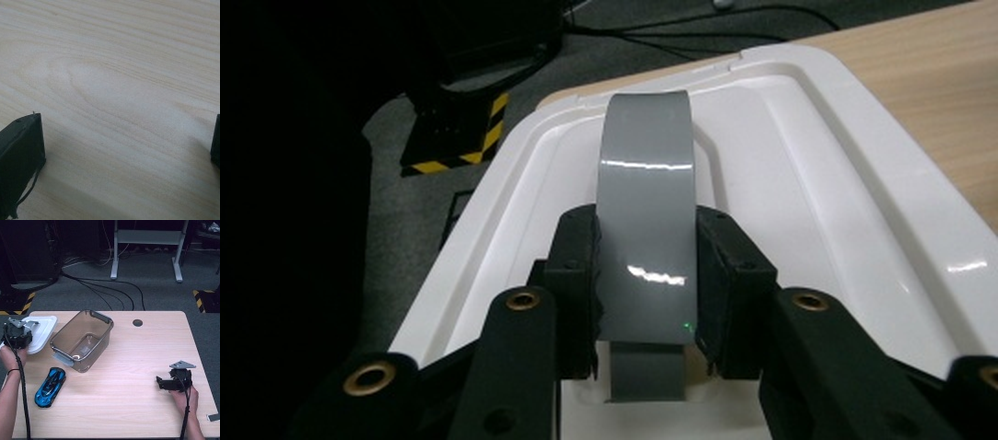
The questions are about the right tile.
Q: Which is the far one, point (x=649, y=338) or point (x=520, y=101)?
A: point (x=520, y=101)
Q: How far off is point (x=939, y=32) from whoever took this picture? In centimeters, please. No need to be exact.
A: about 30 cm
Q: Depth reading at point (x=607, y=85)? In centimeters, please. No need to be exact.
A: about 35 cm
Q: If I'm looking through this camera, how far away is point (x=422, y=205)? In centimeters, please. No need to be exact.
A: about 122 cm
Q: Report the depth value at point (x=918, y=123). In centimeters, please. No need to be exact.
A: about 26 cm
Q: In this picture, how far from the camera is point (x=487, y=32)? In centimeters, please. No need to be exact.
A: about 145 cm
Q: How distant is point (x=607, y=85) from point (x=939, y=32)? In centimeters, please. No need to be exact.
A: about 26 cm
